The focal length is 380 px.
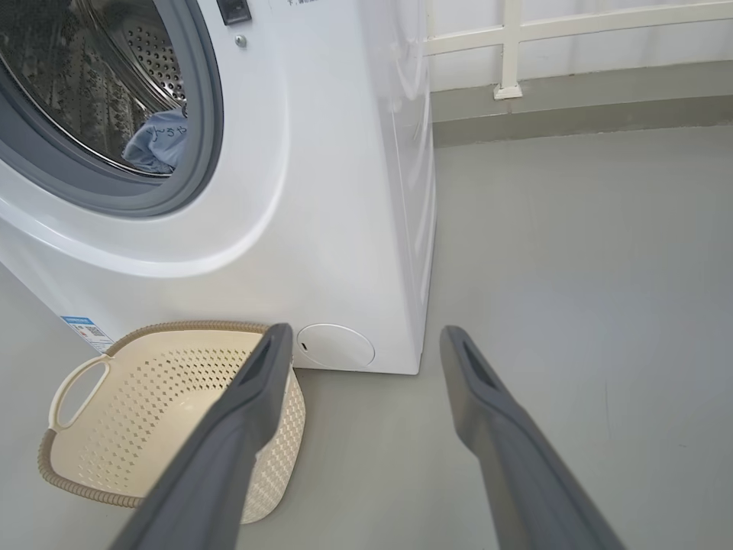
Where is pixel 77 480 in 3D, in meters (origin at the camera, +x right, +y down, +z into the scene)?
(-0.328, 0.235, 0.406)

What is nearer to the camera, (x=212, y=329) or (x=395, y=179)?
(x=395, y=179)

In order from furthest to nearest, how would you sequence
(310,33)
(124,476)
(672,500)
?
(124,476)
(672,500)
(310,33)

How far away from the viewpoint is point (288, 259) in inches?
15.74

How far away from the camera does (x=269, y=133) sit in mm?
319

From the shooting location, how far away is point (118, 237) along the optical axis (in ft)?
1.483

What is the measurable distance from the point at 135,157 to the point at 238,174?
19.1 cm

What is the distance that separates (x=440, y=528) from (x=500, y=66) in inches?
42.52

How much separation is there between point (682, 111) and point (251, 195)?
105.8cm

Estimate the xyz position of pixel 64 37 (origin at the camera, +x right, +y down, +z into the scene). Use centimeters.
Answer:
(-39.9, -31.4, 46.4)

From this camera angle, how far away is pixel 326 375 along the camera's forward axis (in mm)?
567

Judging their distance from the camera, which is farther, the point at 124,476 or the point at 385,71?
the point at 124,476

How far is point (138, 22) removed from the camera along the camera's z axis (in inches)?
21.46

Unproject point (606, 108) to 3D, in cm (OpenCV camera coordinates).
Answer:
(57.9, -40.1, 90.6)

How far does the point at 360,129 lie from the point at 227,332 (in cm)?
33.8

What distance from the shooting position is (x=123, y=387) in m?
0.516

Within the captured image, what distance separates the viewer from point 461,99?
1.047 metres

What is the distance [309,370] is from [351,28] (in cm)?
46.5

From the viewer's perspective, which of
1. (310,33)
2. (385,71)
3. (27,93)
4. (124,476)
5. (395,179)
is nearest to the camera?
(310,33)

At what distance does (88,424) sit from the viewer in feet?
1.522

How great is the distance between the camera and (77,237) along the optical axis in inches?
18.34

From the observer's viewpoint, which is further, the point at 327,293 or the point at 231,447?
the point at 327,293

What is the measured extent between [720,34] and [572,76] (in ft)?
1.171
